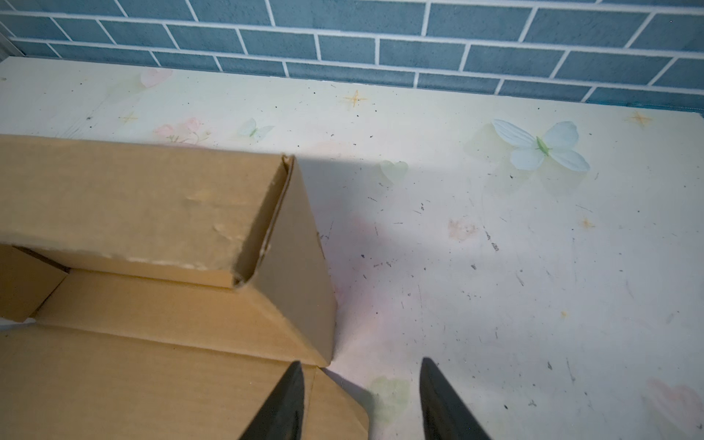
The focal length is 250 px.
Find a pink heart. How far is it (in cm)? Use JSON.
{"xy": [152, 77], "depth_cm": 40.7}
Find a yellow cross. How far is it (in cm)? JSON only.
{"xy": [641, 120], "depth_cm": 32.7}
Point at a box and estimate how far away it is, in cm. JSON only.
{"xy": [162, 261], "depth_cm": 8.4}
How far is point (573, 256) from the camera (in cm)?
24.4
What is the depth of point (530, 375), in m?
0.199
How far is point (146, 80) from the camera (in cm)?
40.3
